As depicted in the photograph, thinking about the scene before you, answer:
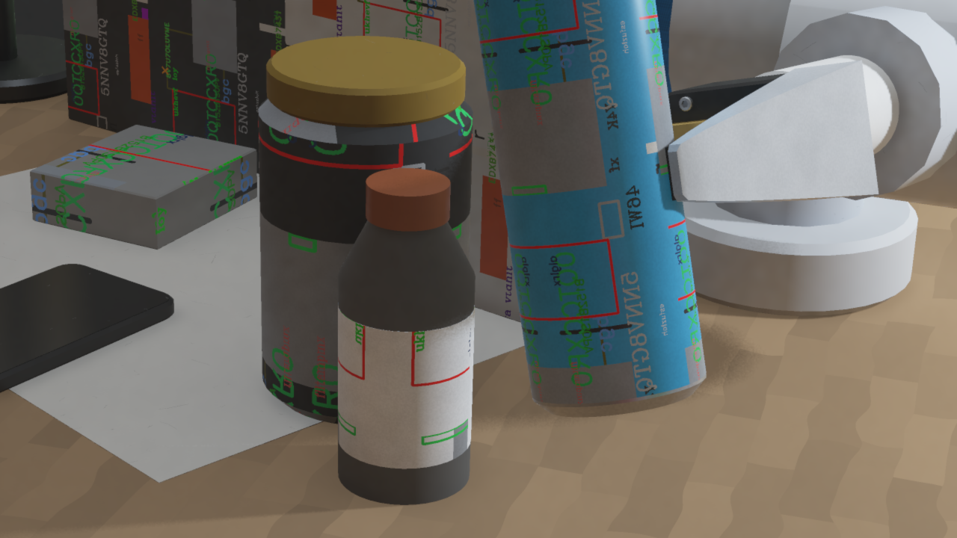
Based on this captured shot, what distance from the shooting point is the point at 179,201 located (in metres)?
0.954

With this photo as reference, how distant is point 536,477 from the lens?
0.745 metres

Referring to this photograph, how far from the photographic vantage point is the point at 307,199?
0.743 metres

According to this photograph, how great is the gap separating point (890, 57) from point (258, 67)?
0.391m

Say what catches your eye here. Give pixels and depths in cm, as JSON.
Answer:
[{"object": "box", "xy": [143, 186], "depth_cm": 95.0}]

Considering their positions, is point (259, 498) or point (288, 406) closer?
point (259, 498)

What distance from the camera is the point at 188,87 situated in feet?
3.486

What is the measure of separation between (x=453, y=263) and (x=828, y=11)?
19.8 centimetres

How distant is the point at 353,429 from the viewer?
2.360 feet

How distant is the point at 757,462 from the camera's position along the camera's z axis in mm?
761

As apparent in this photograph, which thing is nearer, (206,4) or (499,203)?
(499,203)

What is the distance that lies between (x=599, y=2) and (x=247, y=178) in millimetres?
470

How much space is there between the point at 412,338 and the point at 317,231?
0.238ft

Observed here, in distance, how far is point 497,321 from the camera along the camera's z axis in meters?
0.879

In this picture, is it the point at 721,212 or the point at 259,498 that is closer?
the point at 259,498

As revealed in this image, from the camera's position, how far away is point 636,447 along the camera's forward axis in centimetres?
77.0

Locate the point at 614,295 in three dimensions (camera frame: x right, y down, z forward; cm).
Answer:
(3.9, 0.8, 57.0)

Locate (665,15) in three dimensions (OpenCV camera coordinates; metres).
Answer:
(0.097, -0.132, 1.028)
